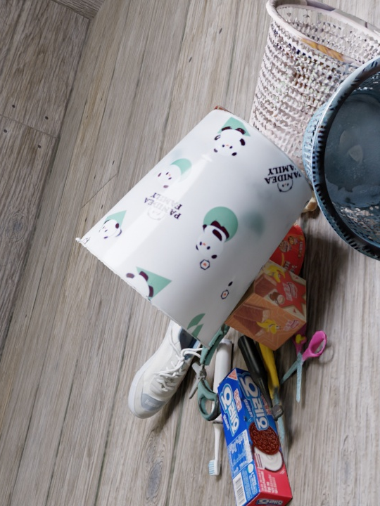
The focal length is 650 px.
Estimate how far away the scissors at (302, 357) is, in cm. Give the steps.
Opposite edges: (325, 334), (295, 397)
Real size across the line of sight ≈ 9.9 cm
Size in pixels = √((325 - 295)² + (397 - 334)²) = 70 px
Distance from the camera = focal length × real size / size in pixels = 650 × 9.9 / 70 = 91.9 cm
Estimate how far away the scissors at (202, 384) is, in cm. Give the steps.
Opposite edges: (222, 326), (212, 421)
Real size across the line of sight ≈ 15.6 cm
Size in pixels = √((222 - 212)² + (421 - 326)²) = 96 px
Distance from the camera = focal length × real size / size in pixels = 650 × 15.6 / 96 = 105.6 cm
